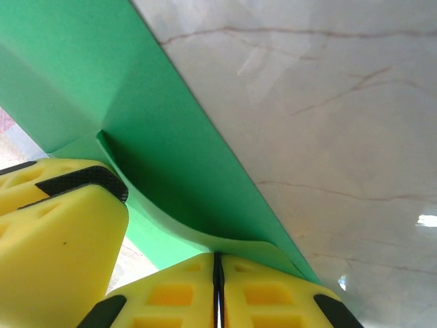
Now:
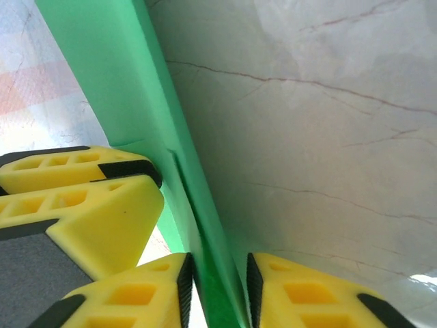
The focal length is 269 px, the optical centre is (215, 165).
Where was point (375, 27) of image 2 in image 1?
out of view
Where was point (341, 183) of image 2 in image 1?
[302, 166]
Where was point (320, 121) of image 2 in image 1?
[251, 85]
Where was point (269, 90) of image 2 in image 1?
[176, 57]
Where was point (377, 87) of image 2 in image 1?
[313, 12]
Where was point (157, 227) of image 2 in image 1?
[131, 241]
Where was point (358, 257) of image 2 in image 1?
[346, 253]
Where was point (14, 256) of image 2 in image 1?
out of view
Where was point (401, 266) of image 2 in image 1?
[404, 260]
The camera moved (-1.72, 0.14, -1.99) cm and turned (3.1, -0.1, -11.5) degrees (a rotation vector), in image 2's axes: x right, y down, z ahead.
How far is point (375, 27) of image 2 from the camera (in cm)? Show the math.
Same point in image 1: out of view, so can't triangulate
Depth by eye: about 5.0 cm
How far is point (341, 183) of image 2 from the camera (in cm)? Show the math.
Same point in image 1: (302, 166)
Lens distortion: small
Corrected for the turn = (302, 166) rotated by (-3.1, 0.1, 11.5) degrees = (299, 198)
Disparity in x = 299 - 341 = -42 px
Pixels from centre = 299 - 215 = 84 px
Depth = (focal length * move right - pixels from centre * move ahead) / disparity = (269 * (-1.72) - 84 * (-1.99)) / (-42) = (-462.68 - (-167.16)) / (-42) = -295.52 / (-42) = 7.0 cm
